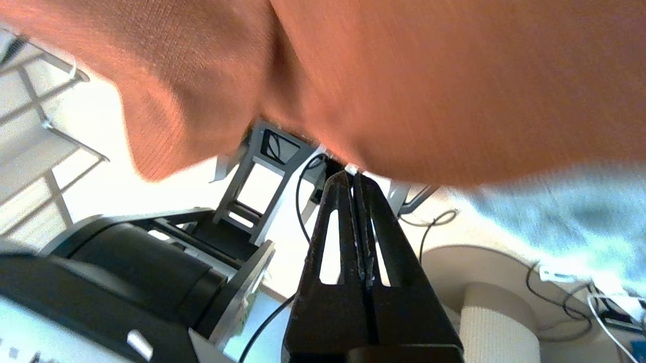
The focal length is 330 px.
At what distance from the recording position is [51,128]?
149.4cm

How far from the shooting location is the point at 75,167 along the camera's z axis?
5.268 feet

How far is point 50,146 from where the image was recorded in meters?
1.512
